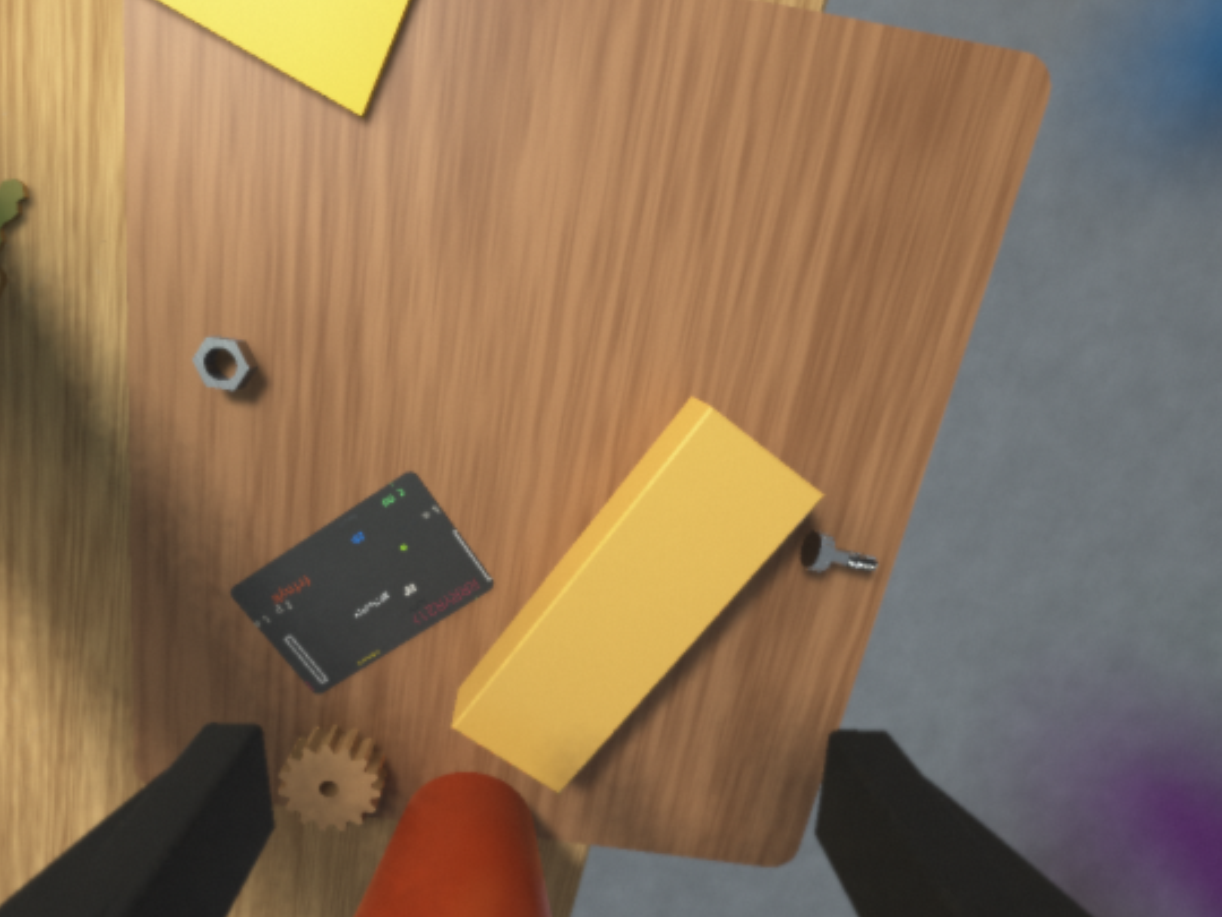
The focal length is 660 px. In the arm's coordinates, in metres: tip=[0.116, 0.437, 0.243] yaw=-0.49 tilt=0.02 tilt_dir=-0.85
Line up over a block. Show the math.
Block: at (632, 596)
Spot straight below the gripper: (536, 485)
Offset right in the image ≈ 0.031 m
Offset up in the image ≈ -0.031 m
Image right, in the arm's axes = (cos(yaw), sin(yaw)) = (cos(-0.49), sin(-0.49)) = (0.882, -0.471)
Image up, in the arm's axes = (-sin(yaw), cos(yaw)) = (0.471, 0.882)
Move = offset right × image right + offset up × image up = 0.031 × (0.882, -0.471) + (-0.031) × (0.471, 0.882) = (0.013, -0.042) m
New position = tip + move = (0.116, 0.437) + (0.013, -0.042) = (0.129, 0.395) m
Distance to move = √(0.013² + (-0.042)²) = 0.044 m
Lined up before the move (within 0.02 m)? 0.044 ≥ 0.02, so no
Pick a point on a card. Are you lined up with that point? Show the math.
Card: at (363, 585)
Spot straight below the gripper: (536, 485)
Offset right in the image ≈ -0.065 m
Offset up in the image ≈ -0.038 m
Image right, in the arm's axes = (cos(yaw), sin(yaw)) = (cos(-0.49), sin(-0.49)) = (0.882, -0.471)
Image up, in the arm's axes = (-sin(yaw), cos(yaw)) = (0.471, 0.882)
Move = offset right × image right + offset up × image up = -0.065 × (0.882, -0.471) + (-0.038) × (0.471, 0.882) = (-0.075, -0.003) m
New position = tip + move = (0.116, 0.437) + (-0.075, -0.003) = (0.041, 0.434) m
Distance to move = √((-0.075)² + (-0.003)²) = 0.075 m
Lined up (within 0.02 m)? 0.075 ≥ 0.02, so no
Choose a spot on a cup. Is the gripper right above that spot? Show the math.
Cup: at (451, 893)
Spot straight below the gripper: (536, 485)
Offset right in the image ≈ -0.027 m
Offset up in the image ≈ -0.112 m
Image right, in the arm's axes = (cos(yaw), sin(yaw)) = (cos(-0.49), sin(-0.49)) = (0.882, -0.471)
Image up, in the arm's axes = (-sin(yaw), cos(yaw)) = (0.471, 0.882)
Move = offset right × image right + offset up × image up = -0.027 × (0.882, -0.471) + (-0.112) × (0.471, 0.882) = (-0.077, -0.086) m
New position = tip + move = (0.116, 0.437) + (-0.077, -0.086) = (0.039, 0.351) m
Distance to move = √((-0.077)² + (-0.086)²) = 0.115 m
Lined up (within 0.02 m)? 0.115 ≥ 0.02, so no
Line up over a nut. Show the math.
Nut: at (211, 370)
Spot straight below the gripper: (536, 485)
Offset right in the image ≈ -0.109 m
Offset up in the image ≈ 0.041 m
Image right, in the arm's axes = (cos(yaw), sin(yaw)) = (cos(-0.49), sin(-0.49)) = (0.882, -0.471)
Image up, in the arm's axes = (-sin(yaw), cos(yaw)) = (0.471, 0.882)
Move = offset right × image right + offset up × image up = -0.109 × (0.882, -0.471) + 0.041 × (0.471, 0.882) = (-0.077, 0.088) m
New position = tip + move = (0.116, 0.437) + (-0.077, 0.088) = (0.039, 0.525) m
Distance to move = √((-0.077)² + 0.088²) = 0.117 m
Lined up before the move (within 0.02 m)? 0.117 ≥ 0.02, so no
